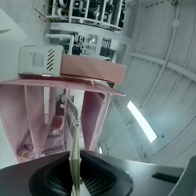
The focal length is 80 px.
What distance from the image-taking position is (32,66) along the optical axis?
0.597ft

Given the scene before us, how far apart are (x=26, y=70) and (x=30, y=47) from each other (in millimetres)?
64

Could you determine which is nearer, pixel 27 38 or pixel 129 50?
pixel 27 38

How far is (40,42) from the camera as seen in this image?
1595 mm

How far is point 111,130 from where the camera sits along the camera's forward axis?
3582 mm

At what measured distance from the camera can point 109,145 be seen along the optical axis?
3459 millimetres

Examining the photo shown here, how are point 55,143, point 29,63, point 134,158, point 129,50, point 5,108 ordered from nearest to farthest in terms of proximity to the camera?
1. point 5,108
2. point 29,63
3. point 55,143
4. point 134,158
5. point 129,50

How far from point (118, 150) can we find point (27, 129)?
11.044 ft

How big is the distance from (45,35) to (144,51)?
2872 mm

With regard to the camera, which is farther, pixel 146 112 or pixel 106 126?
pixel 106 126

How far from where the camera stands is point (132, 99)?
278.4 cm

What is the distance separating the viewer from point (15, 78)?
0.16 m

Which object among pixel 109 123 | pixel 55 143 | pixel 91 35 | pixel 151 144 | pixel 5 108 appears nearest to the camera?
pixel 5 108

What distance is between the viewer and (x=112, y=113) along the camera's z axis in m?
3.83

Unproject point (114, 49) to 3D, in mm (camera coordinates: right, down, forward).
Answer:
(1518, -4244, 7098)

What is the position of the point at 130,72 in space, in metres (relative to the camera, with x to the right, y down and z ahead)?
(1.202, -0.931, 3.078)

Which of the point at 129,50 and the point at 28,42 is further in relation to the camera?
the point at 129,50

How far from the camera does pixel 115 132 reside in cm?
328.6

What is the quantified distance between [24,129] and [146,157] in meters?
2.54

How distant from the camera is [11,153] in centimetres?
12.9

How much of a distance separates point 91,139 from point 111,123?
12.323ft

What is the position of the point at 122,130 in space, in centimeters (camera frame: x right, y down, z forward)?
(91.6, 113.7, 294.1)

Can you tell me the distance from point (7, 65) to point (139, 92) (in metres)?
2.86
